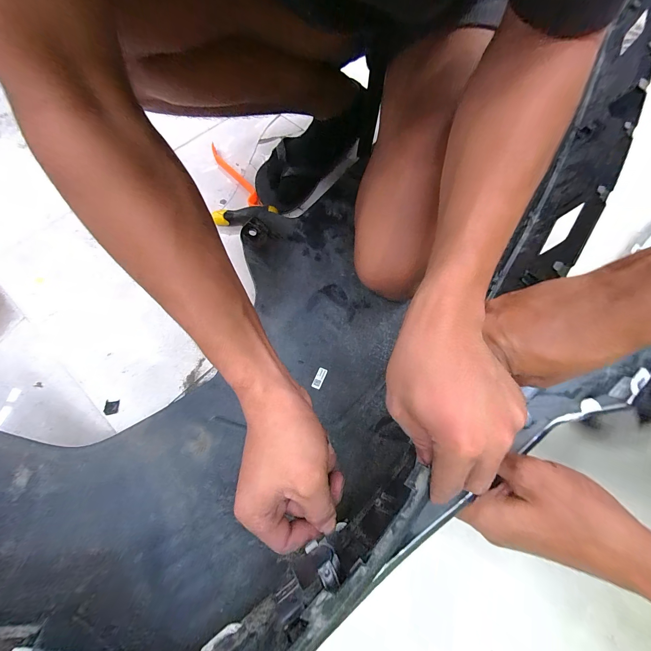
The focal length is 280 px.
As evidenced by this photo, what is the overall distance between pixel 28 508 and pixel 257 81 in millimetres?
531

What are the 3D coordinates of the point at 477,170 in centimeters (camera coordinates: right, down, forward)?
(11.6, -11.8, 21.7)

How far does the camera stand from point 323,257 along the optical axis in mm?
471

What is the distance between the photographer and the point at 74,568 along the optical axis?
273 mm

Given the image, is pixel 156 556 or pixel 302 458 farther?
pixel 156 556

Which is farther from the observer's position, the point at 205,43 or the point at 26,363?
the point at 26,363

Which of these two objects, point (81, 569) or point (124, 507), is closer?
point (81, 569)

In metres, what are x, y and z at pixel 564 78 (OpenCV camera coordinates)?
(0.169, -0.174, 0.201)

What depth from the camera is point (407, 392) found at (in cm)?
19.9

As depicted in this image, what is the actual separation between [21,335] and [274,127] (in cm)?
58.1

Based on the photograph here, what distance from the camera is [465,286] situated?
0.656 ft

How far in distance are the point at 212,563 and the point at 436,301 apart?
1.036ft

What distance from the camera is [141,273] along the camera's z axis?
0.208 meters

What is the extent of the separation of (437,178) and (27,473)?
551mm

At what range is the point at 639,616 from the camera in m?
0.325

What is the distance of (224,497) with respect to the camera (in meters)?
0.323

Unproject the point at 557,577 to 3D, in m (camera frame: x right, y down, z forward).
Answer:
(0.279, 0.302, 0.342)

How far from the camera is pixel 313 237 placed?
0.475 metres

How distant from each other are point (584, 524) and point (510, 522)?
42 millimetres

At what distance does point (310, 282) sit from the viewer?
1.496ft

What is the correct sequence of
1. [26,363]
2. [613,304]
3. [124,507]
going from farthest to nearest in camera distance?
1. [26,363]
2. [124,507]
3. [613,304]

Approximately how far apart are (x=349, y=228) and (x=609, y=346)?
0.385 m

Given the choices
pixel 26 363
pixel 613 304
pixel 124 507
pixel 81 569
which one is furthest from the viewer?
pixel 26 363
